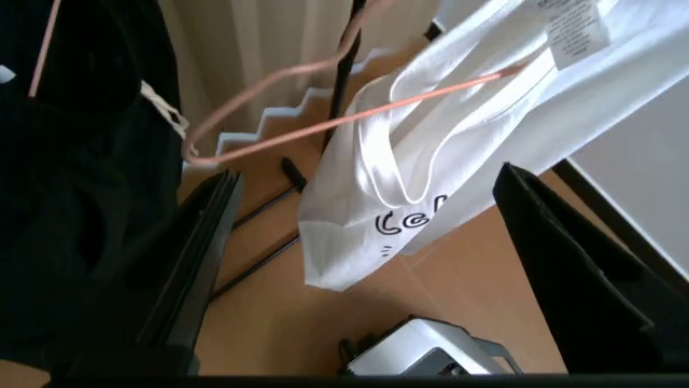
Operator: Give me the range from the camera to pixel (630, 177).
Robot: 1.211 metres
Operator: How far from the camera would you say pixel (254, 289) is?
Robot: 1.172 metres
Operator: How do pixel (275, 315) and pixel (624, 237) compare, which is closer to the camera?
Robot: Pixel (275, 315)
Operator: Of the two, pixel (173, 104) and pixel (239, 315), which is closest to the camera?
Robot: Pixel (173, 104)
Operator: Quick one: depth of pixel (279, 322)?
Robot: 1.151 metres
